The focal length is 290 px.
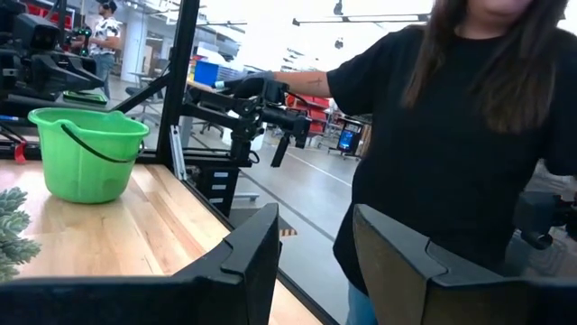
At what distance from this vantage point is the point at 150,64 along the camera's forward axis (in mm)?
3959

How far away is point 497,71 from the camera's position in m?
0.479

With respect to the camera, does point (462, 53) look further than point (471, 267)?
Yes

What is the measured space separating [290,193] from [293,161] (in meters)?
1.317

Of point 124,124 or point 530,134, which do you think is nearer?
point 530,134

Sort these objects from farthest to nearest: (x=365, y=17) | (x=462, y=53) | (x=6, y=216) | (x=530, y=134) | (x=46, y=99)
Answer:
(x=365, y=17) → (x=46, y=99) → (x=462, y=53) → (x=530, y=134) → (x=6, y=216)

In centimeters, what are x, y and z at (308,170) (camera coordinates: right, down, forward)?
(26.6, 7.3, 441.4)

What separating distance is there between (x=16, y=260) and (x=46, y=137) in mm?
264

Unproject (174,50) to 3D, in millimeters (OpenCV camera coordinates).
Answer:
(-288, -284, 716)

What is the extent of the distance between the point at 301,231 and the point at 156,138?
6.295ft

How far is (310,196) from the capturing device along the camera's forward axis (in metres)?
3.379

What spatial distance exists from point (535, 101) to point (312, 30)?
15.281 feet

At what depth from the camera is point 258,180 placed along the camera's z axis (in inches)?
134.34

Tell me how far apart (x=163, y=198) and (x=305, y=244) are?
74.52 inches

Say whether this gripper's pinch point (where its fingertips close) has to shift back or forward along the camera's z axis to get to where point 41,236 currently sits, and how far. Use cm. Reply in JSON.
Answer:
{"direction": "forward", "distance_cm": 28.2}

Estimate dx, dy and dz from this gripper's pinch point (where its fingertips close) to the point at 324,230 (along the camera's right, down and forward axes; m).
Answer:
(0.285, 0.565, 2.507)

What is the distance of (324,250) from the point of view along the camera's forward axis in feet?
7.713

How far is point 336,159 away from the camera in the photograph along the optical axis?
5.159 metres

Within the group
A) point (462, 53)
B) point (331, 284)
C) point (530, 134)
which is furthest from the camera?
point (331, 284)

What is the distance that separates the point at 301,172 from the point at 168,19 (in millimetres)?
2780

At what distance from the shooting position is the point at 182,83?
0.750 meters

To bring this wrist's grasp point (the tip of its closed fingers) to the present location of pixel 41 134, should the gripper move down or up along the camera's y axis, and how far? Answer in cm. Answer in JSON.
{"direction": "up", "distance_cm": 6.6}

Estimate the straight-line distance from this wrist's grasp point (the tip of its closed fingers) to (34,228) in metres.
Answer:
0.476

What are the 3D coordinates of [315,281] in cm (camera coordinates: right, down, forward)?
(16.6, 77.2, 194.2)

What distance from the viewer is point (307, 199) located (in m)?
3.253

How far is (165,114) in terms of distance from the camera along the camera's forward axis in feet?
2.479

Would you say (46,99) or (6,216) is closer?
(6,216)
